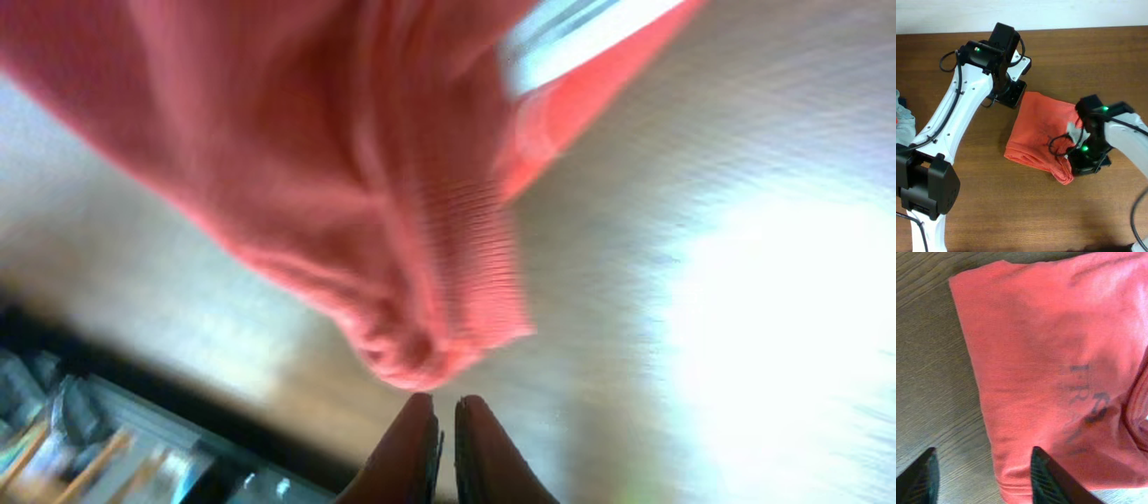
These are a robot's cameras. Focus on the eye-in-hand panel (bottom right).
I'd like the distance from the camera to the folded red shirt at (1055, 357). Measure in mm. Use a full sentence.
The folded red shirt at (1055, 357) has a depth from the camera of 225 mm.
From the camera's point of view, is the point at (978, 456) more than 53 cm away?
no
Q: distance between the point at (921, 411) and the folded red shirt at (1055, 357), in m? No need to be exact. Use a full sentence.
The point at (921, 411) and the folded red shirt at (1055, 357) sit about 0.15 m from each other.
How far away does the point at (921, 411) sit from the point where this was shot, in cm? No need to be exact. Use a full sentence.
The point at (921, 411) lies at roughly 23 cm from the camera.
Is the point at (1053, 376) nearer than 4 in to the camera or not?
no
